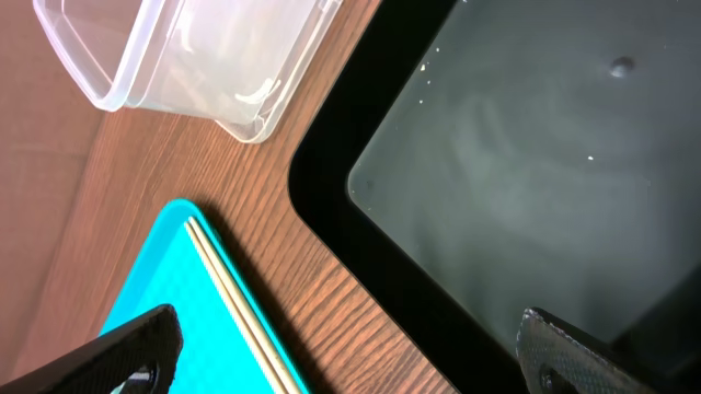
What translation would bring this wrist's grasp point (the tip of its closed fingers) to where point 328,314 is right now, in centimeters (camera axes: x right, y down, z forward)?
(-1.2, 4.1, 13.0)

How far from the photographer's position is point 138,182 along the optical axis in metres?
0.380

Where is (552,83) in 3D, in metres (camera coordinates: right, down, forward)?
(0.092, -0.050, 0.158)

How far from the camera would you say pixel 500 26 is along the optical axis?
0.172 m

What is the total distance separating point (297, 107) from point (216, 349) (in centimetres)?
20.0

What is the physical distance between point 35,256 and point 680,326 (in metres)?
0.686

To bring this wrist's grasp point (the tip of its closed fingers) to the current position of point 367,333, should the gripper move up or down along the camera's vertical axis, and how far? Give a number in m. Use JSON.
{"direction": "down", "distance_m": 0.046}

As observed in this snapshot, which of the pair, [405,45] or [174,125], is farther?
[174,125]

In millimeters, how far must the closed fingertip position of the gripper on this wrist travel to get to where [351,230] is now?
101

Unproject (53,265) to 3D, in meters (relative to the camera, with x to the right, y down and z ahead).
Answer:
(-0.434, 0.103, 0.519)

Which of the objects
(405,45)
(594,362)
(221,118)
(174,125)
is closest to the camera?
(594,362)

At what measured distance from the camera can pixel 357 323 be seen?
0.694ft

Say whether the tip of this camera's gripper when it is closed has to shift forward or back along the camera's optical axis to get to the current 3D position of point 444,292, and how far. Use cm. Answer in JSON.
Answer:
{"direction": "forward", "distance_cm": 8.6}

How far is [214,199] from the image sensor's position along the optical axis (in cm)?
29.8

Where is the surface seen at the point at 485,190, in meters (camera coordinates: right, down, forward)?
(0.067, -0.002, 0.172)

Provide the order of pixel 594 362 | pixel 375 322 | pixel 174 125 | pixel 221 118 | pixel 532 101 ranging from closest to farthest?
pixel 594 362 → pixel 532 101 → pixel 375 322 → pixel 221 118 → pixel 174 125

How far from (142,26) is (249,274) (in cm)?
17.5

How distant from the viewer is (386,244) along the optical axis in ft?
0.647

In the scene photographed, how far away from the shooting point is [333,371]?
0.220m

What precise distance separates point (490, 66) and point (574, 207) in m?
0.077

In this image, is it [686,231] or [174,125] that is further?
[174,125]

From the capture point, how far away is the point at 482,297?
0.171m

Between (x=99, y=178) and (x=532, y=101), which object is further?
(x=99, y=178)

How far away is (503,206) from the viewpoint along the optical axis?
0.167 m

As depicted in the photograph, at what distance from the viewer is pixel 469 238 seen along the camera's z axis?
0.577 feet

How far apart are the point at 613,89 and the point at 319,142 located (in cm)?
13.3

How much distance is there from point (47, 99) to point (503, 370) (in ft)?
1.685
